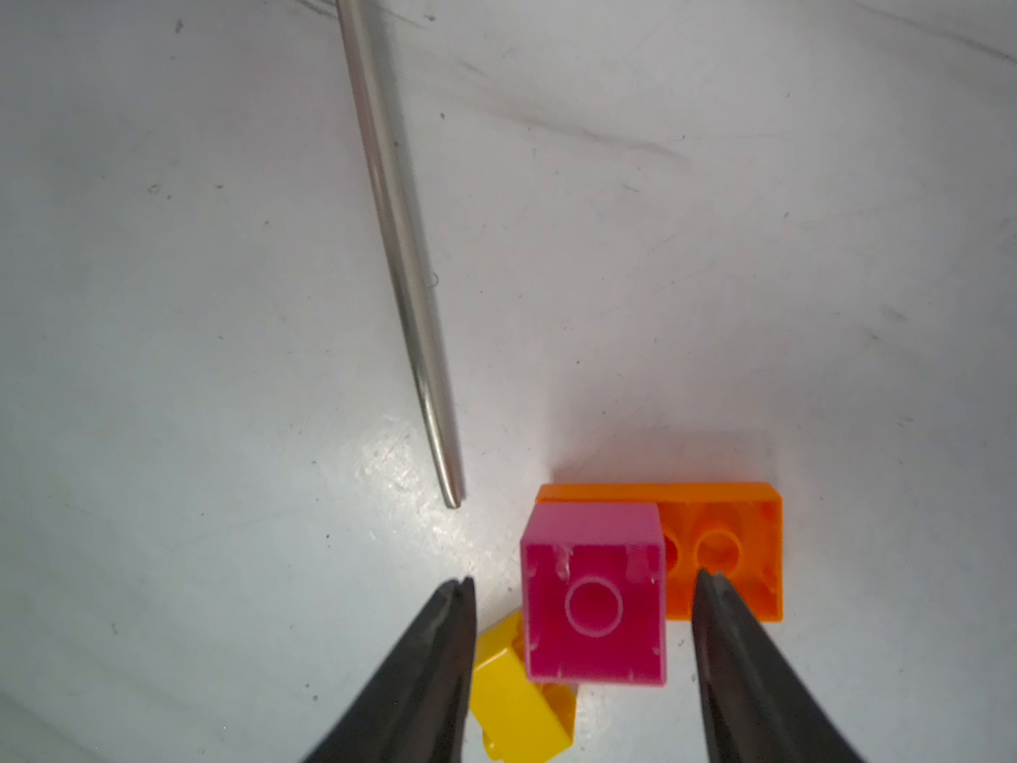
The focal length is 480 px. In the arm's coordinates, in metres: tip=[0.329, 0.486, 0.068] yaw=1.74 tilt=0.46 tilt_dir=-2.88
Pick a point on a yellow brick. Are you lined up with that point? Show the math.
Yellow brick: at (524, 713)
Where the gripper would land: (586, 571)
Gap right in the image ≈ -0.017 m
Gap up in the image ≈ -0.048 m
Image right, in the arm's axes = (cos(yaw), sin(yaw)) = (cos(1.74), sin(1.74)) = (-0.168, 0.986)
Image up, in the arm's axes = (-sin(yaw), cos(yaw)) = (-0.986, -0.168)
Move = gap right * image right + gap up * image up = -0.017 * (-0.168, 0.986) + (-0.048) * (-0.986, -0.168) = (0.050, -0.009) m
Goal = tip + move = (0.329, 0.486) + (0.050, -0.009) = (0.379, 0.477) m
Distance to move = sqrt(0.050^2 + (-0.009)^2) = 0.051 m
Lined up (within 0.02 m)? 0.051 >= 0.02, so no
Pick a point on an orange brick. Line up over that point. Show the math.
Orange brick: at (721, 521)
Where the gripper would land: (586, 571)
Gap right in the image ≈ 0.035 m
Gap up in the image ≈ 0.004 m
Image right, in the arm's axes = (cos(yaw), sin(yaw)) = (cos(1.74), sin(1.74)) = (-0.168, 0.986)
Image up, in the arm's axes = (-sin(yaw), cos(yaw)) = (-0.986, -0.168)
Move = gap right * image right + gap up * image up = 0.035 * (-0.168, 0.986) + 0.004 * (-0.986, -0.168) = (-0.010, 0.034) m
Goal = tip + move = (0.329, 0.486) + (-0.010, 0.034) = (0.319, 0.520) m
Distance to move = sqrt((-0.010)^2 + 0.034^2) = 0.035 m
Lined up before moving (within 0.02 m)? 0.035 >= 0.02, so no
